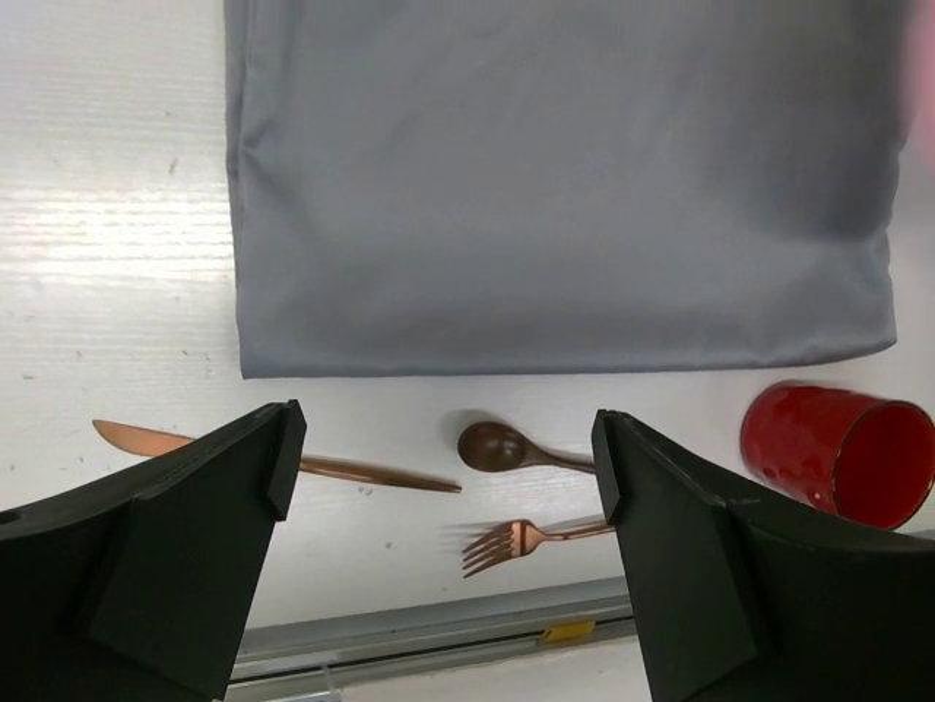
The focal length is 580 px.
1. Consider two statements: the fork near [512, 540] is to the right of the knife near [135, 439], and the fork near [512, 540] is to the left of the knife near [135, 439]. Which statement fails, the second claim or the first claim?
the second claim
2. From the camera's view, to catch the cup near [871, 454] before it topples sideways into the knife near [135, 439], put the support on its left or right side?
left
3. Name the side of the fork near [512, 540] where the cup near [871, 454] is, left or right.
right
